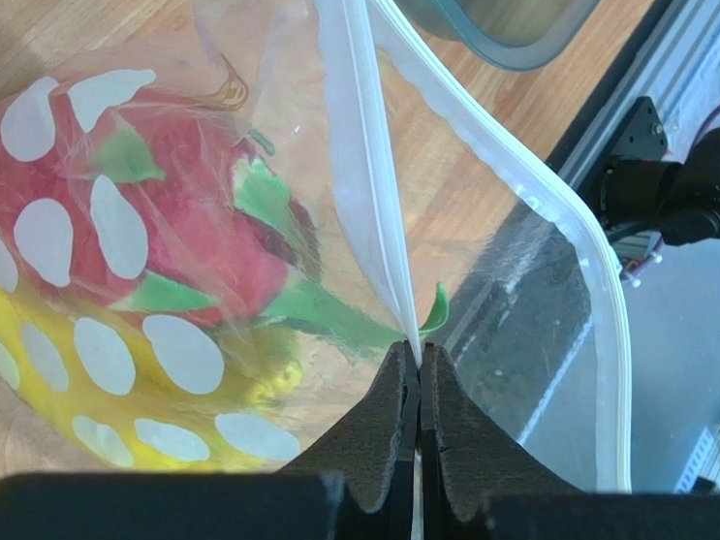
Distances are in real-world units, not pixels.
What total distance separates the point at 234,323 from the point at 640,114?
20.58 inches

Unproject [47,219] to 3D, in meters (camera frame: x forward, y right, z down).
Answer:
(0.204, -0.095, -0.015)

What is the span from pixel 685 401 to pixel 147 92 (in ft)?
2.487

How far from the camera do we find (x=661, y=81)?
601 mm

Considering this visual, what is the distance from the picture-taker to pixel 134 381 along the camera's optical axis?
8.20 inches

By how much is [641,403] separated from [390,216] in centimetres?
64.4

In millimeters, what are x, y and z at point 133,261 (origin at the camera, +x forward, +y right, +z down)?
(189, -65, -2)

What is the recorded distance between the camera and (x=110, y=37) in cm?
31.6

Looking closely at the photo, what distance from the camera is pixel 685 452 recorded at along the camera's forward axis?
0.768 m

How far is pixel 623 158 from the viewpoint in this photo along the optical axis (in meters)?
0.558

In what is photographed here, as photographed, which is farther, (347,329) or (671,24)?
(671,24)

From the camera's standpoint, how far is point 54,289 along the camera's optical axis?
0.210 m

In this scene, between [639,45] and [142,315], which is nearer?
[142,315]

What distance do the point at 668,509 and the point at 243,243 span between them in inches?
6.03

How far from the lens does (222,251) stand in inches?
6.96

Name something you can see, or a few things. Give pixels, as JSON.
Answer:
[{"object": "zipper", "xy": [369, 188]}]

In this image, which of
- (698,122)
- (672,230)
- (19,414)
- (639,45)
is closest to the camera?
(19,414)

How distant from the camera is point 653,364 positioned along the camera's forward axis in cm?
67.7
